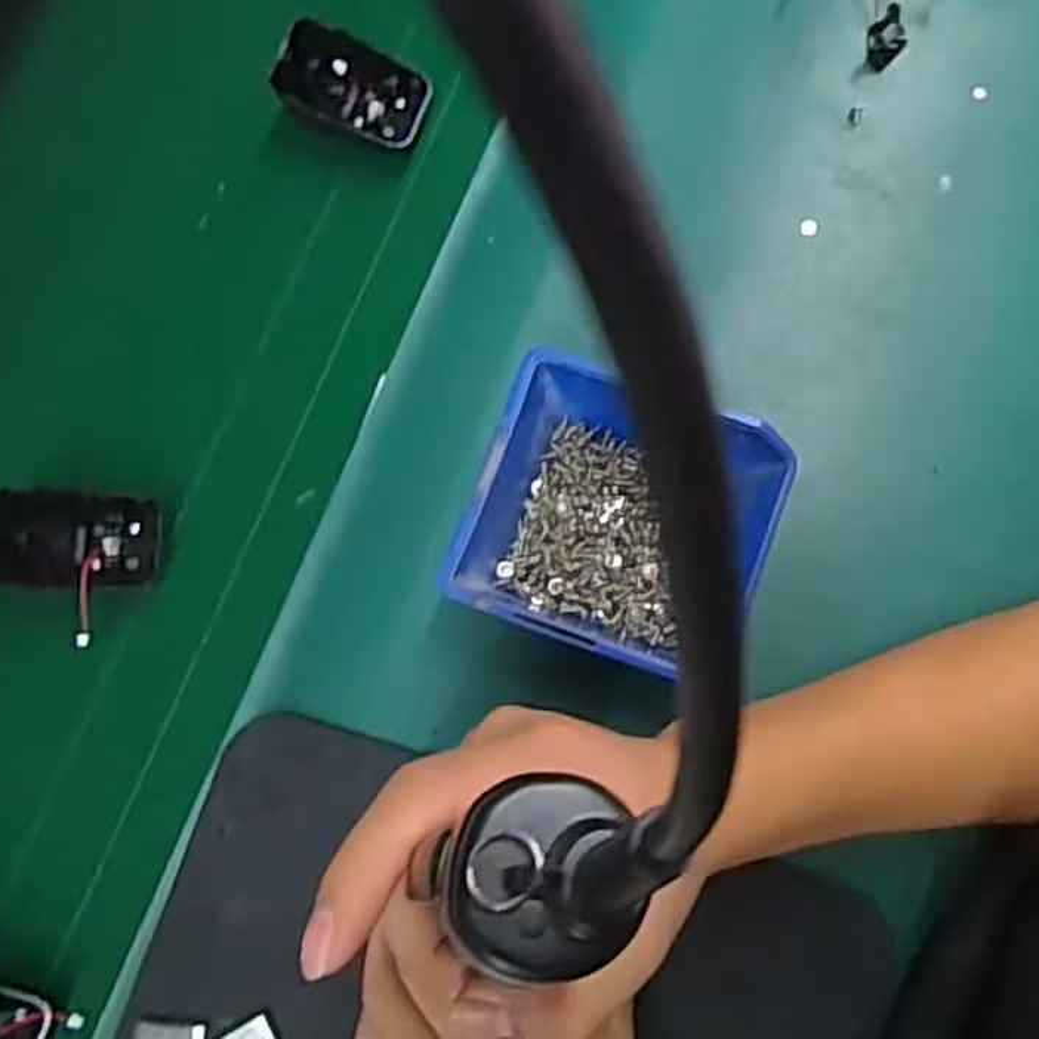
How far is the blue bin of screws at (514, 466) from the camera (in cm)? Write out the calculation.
Opposite edges: (482, 470), (764, 569)
Physical span ≈ 13.2 cm
Apparent span = √((764 - 482)² + (569 - 470)²) = 299 px
Focal length ≈ 940 px
Depth = focal length · physical span / apparent span = 940 · 13.2 / 299 = 41.5 cm
